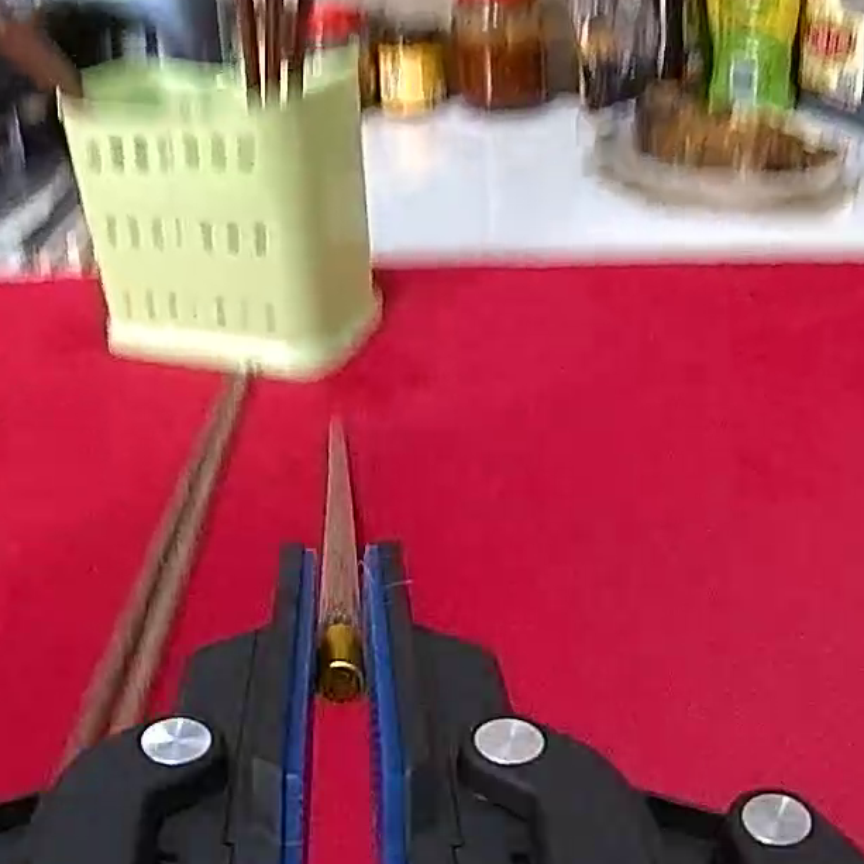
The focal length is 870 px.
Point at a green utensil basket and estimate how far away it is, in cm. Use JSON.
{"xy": [226, 210], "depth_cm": 39.4}
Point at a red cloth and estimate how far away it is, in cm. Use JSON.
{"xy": [750, 527], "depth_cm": 28.7}
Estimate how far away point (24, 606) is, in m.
0.293
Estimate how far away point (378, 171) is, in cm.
69.9
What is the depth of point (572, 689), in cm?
23.9
